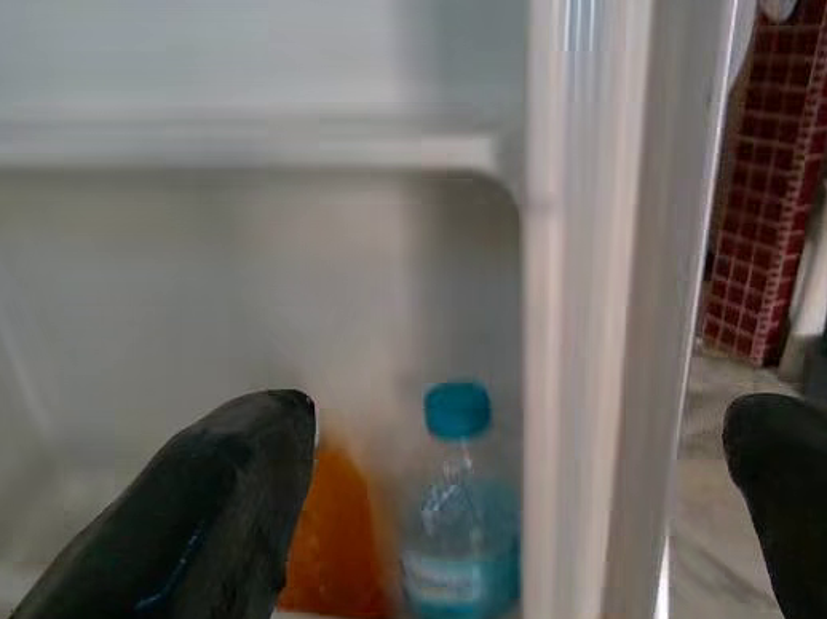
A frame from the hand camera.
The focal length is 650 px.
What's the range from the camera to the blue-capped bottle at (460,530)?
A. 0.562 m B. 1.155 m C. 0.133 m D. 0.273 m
D
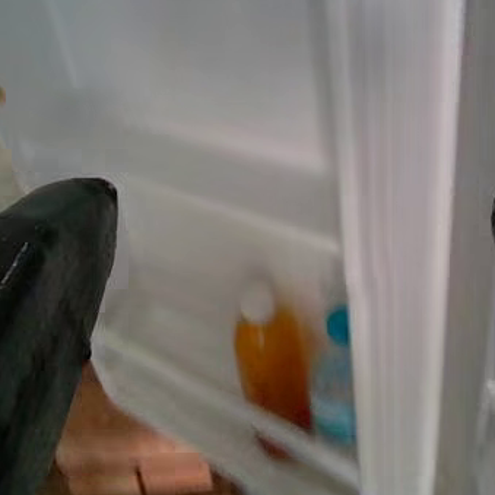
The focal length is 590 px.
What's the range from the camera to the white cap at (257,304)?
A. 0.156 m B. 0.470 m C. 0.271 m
B
